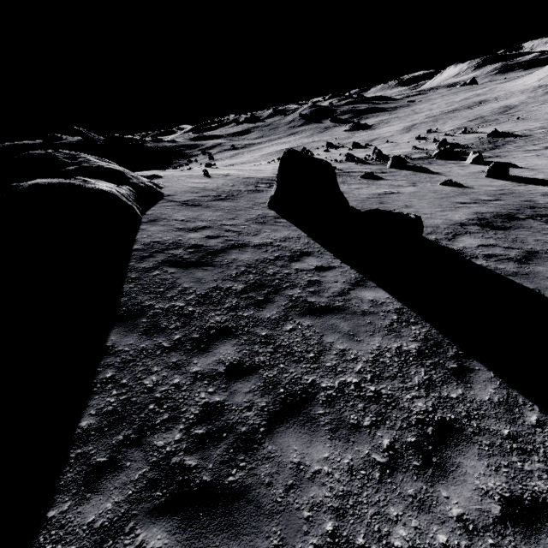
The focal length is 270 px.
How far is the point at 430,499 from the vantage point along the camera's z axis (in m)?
3.38

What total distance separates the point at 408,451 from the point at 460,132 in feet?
187

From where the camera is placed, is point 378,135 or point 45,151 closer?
point 45,151

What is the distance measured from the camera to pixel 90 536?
319 centimetres

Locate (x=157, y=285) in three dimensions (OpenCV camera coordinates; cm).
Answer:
(-305, 30, 720)

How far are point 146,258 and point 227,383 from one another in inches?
207

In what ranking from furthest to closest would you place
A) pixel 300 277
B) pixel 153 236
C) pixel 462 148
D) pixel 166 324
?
1. pixel 462 148
2. pixel 153 236
3. pixel 300 277
4. pixel 166 324

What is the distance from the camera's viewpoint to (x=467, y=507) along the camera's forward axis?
330cm

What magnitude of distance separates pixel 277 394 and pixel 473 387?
10.8 feet

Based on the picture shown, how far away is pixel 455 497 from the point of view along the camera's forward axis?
3.38 m

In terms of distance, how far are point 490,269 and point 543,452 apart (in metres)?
5.47

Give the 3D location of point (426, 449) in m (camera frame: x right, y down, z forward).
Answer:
(2.14, 2.46, 3.84)

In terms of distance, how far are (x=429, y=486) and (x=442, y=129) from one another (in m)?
66.3

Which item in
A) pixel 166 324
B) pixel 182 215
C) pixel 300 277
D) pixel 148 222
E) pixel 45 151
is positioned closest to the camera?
pixel 166 324

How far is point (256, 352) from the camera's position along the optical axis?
5387 mm

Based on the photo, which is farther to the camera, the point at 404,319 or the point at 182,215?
the point at 182,215

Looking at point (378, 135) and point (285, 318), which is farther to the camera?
point (378, 135)

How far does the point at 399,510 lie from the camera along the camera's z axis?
10.8 feet

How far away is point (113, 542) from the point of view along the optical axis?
3.15 meters

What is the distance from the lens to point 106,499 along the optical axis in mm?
3469

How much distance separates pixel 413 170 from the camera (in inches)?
973

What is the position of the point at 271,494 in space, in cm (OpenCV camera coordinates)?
(-3, 280, 348)

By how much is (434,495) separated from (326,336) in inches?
114
